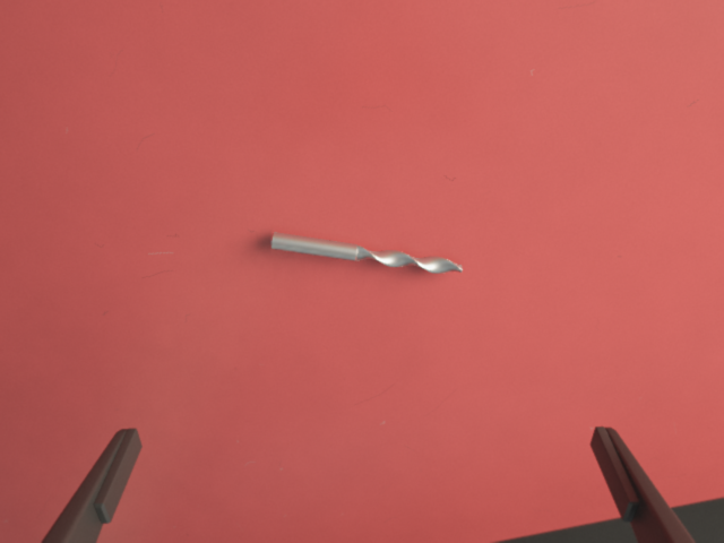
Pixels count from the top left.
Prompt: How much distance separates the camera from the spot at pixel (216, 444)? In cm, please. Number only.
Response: 27.4

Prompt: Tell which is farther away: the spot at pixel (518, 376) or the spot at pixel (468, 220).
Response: spot at pixel (518, 376)

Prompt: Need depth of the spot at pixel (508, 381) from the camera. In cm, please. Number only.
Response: 24.5

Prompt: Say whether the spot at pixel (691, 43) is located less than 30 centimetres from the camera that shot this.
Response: Yes.

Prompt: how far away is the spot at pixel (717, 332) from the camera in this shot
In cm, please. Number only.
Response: 22.6

